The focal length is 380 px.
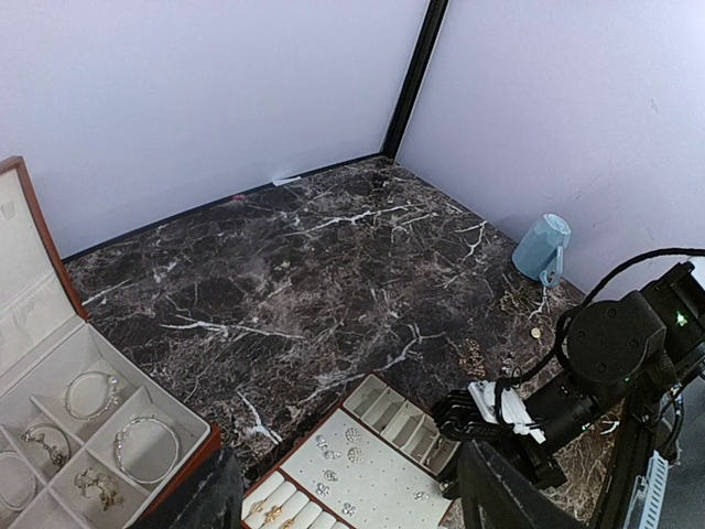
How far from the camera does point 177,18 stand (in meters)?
0.38

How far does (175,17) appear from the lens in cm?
37.2

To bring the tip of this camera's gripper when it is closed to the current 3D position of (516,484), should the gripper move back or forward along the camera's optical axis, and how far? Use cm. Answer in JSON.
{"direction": "back", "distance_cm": 2.6}

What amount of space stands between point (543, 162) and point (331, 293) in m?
0.54

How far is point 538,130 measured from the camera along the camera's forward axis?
0.68 m

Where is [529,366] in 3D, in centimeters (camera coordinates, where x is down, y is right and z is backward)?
(14.3, 26.7, -48.5)

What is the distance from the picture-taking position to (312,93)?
0.64m

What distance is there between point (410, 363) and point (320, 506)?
21.4 cm

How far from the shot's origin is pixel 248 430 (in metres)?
0.34

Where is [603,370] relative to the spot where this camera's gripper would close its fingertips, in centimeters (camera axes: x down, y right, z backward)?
(1.3, 16.5, -10.5)

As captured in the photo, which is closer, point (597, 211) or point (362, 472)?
point (362, 472)

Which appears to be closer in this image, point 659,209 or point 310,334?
point 310,334

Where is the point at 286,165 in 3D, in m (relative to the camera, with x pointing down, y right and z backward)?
(-0.194, -0.109, -0.710)

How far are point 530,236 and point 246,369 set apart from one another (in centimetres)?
53.5

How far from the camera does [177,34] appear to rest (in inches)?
15.42

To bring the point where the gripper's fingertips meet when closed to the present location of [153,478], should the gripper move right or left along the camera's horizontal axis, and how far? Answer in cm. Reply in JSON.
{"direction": "left", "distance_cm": 17.1}

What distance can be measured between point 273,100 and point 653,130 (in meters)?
0.70

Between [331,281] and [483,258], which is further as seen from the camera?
[483,258]

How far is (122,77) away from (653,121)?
0.86 metres

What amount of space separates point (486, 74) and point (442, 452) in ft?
2.40

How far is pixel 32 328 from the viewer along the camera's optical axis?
0.27m

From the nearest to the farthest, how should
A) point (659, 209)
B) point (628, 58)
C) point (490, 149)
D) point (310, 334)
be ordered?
1. point (310, 334)
2. point (628, 58)
3. point (659, 209)
4. point (490, 149)

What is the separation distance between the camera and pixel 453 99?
78.4 cm

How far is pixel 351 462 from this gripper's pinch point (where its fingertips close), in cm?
25.7

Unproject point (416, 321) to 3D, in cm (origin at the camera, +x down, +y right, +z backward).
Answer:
(7.4, 10.0, -50.3)

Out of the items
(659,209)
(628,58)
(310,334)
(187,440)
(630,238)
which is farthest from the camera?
(630,238)

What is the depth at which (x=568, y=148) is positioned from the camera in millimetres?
644
